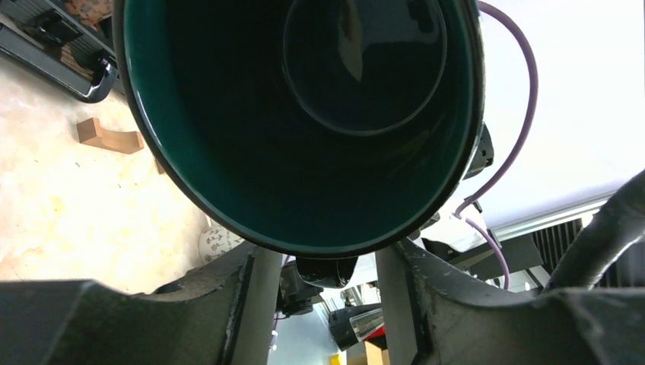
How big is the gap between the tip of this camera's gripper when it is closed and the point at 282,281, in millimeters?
453

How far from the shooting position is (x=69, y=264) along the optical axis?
0.324 metres

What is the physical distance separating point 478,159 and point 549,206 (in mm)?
811

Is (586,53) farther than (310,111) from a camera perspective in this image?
Yes

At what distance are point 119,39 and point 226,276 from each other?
2.51 inches

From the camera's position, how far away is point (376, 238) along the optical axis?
96 mm

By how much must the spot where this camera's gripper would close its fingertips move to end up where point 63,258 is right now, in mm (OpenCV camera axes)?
(-261, 55, 171)

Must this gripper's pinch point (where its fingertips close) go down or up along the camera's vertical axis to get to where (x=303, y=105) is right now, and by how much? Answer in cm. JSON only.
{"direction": "up", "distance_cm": 5.3}

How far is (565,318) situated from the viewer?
35 mm

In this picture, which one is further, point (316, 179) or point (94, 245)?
point (94, 245)

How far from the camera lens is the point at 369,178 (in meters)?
0.124

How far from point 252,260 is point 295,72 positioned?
0.279 ft

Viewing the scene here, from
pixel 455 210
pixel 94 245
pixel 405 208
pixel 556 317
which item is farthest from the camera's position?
pixel 455 210

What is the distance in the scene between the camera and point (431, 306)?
68 mm

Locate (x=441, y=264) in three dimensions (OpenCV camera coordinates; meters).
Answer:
(0.032, 0.023, 0.092)

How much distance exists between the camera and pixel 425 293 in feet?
0.240

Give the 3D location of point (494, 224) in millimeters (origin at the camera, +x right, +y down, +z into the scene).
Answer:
(481, 121, 943)

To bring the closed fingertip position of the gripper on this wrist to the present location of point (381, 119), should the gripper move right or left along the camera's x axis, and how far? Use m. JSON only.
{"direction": "right", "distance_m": 0.023}

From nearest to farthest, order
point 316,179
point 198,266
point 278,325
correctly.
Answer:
point 316,179 → point 198,266 → point 278,325

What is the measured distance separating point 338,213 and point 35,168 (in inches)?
14.37

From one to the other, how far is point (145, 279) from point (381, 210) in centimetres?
40.7

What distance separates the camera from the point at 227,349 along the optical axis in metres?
0.067

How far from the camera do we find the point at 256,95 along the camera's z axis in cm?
13.4

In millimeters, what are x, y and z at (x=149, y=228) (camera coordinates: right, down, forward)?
(-243, 63, 446)

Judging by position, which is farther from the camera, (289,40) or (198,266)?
(198,266)

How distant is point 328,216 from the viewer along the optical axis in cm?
10.9

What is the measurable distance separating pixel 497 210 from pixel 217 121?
3.151 ft
